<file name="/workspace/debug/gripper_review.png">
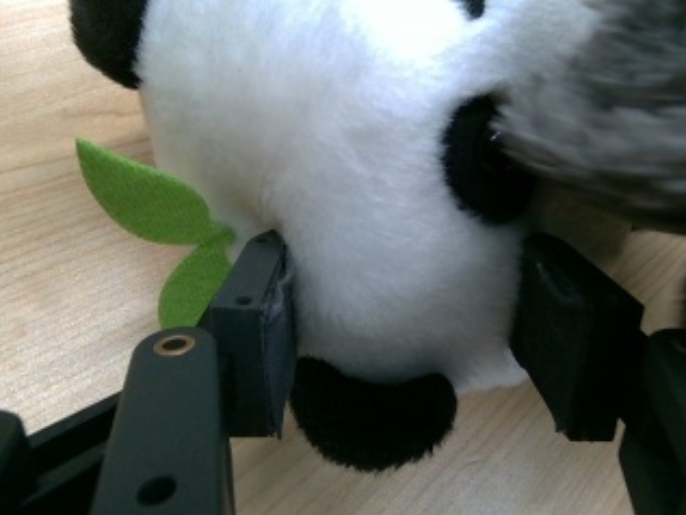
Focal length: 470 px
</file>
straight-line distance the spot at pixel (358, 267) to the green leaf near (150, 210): 5.9 cm
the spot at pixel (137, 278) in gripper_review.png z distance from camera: 14.0 cm
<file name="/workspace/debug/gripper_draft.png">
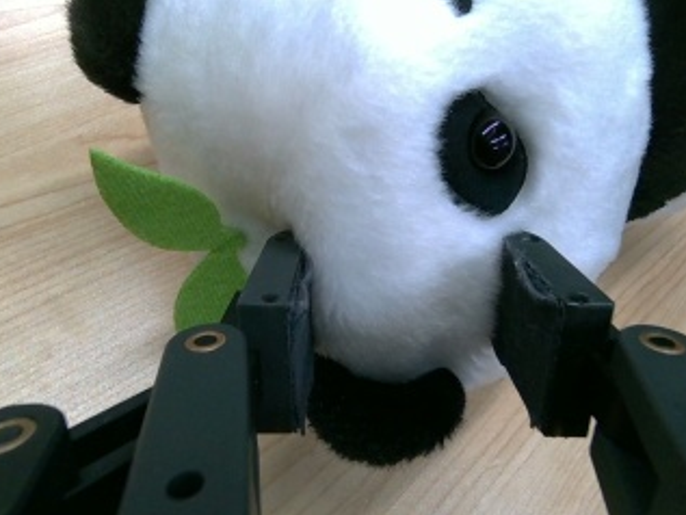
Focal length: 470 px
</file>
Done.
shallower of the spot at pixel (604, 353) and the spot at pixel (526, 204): the spot at pixel (604, 353)
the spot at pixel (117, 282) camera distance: 14.3 cm
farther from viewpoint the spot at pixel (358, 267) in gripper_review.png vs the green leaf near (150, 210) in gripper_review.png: the green leaf near (150, 210) in gripper_review.png
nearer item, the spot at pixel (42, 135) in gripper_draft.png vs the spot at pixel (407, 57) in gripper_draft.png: the spot at pixel (407, 57) in gripper_draft.png
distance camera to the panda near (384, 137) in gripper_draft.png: 8.6 cm
